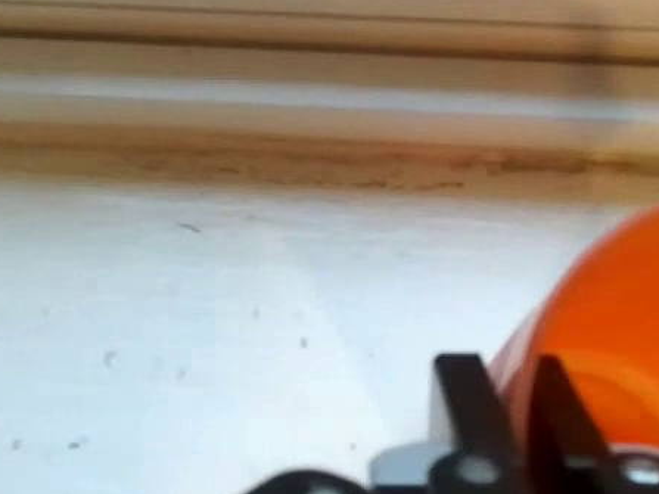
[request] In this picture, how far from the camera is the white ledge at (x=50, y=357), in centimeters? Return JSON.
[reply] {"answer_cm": 23.7}
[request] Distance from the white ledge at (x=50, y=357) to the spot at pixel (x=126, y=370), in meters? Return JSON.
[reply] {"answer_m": 0.017}
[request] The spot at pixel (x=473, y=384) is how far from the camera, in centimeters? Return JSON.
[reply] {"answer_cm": 15.5}
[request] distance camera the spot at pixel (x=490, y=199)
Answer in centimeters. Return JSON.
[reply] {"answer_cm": 25.6}
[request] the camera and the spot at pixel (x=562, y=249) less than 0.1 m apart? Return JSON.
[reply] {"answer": false}
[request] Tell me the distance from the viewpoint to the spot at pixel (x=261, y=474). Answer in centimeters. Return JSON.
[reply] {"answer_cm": 23.2}
